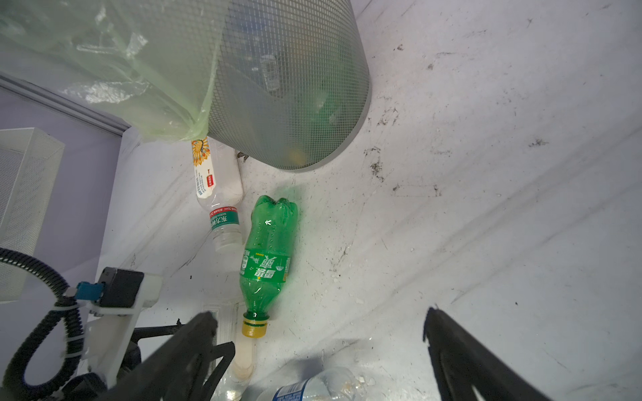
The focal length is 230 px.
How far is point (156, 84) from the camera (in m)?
0.14
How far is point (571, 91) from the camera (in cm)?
21.7
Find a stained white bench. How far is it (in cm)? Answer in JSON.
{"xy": [487, 174], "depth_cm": 23.4}
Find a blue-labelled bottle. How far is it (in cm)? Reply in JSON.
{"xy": [301, 386], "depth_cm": 23.0}
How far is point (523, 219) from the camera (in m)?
0.21
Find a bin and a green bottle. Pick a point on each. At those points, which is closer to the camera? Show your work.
Bin: at (288, 87), depth ≈ 20.6 cm
Green bottle: at (268, 253), depth ≈ 27.5 cm
Compare the depths: 20.6 < 27.5
Closer: bin
